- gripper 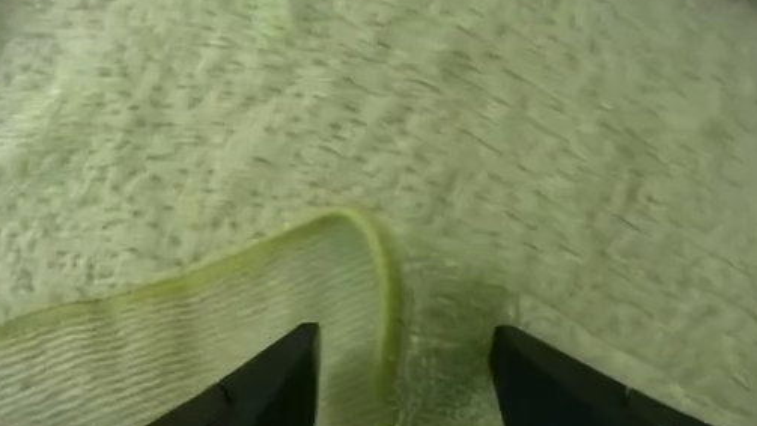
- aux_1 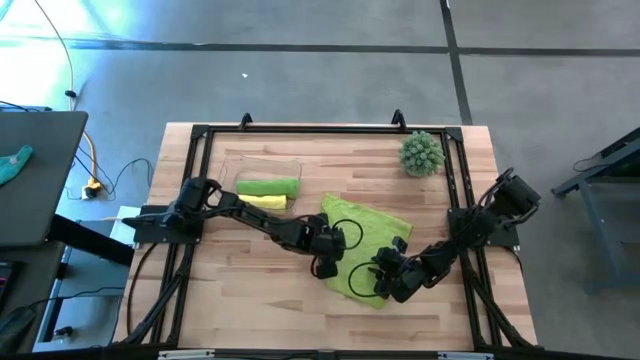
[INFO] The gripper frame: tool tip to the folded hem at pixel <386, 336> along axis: 0.3 inches
